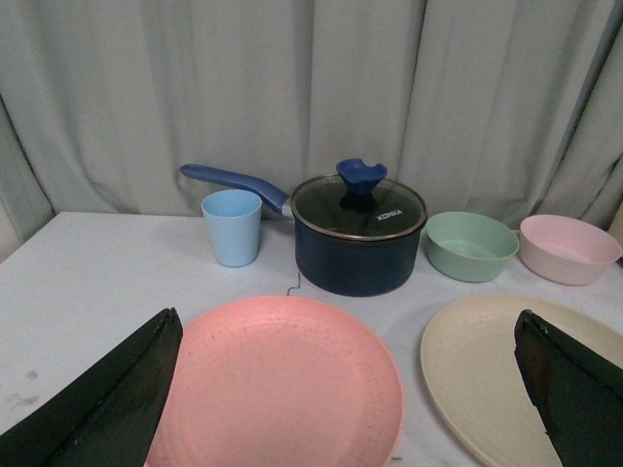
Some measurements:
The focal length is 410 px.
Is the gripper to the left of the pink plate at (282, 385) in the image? No
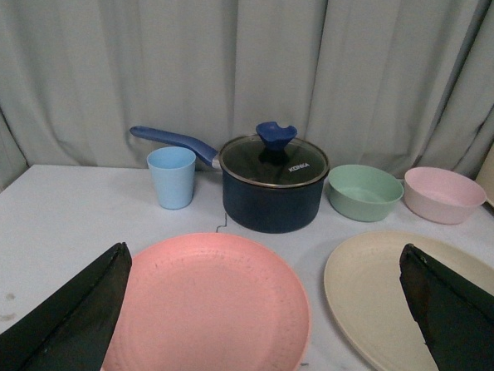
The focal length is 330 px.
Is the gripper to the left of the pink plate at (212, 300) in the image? No
